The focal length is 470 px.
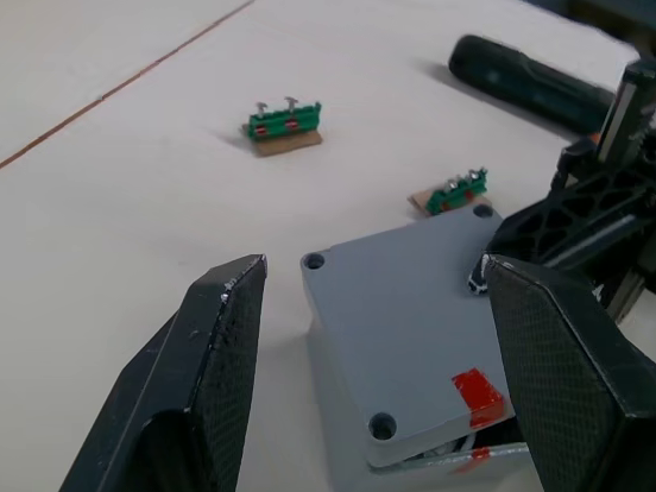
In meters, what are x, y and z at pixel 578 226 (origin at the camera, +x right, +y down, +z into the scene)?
(0.082, -0.007, 0.152)

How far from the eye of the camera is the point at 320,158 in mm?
291

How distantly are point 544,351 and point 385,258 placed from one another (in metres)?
0.093

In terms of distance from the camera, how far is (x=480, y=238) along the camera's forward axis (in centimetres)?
16.5

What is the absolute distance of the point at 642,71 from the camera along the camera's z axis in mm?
151

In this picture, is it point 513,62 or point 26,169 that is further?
point 513,62

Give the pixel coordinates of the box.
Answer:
(426, 478)

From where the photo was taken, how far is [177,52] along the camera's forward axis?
0.329 metres

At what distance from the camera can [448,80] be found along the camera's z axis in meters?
0.399

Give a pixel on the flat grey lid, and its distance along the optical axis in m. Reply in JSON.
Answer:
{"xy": [409, 323], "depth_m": 0.147}

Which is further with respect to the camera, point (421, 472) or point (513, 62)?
point (513, 62)

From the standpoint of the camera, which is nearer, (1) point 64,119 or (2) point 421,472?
(2) point 421,472

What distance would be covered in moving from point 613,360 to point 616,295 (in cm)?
14.5

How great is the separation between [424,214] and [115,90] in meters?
0.206

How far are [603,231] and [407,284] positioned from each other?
67mm

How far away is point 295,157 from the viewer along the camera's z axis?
28.7 centimetres

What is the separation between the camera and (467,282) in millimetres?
154

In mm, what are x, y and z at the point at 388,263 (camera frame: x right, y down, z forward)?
(21, 6, 162)

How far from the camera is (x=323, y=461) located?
0.179 metres
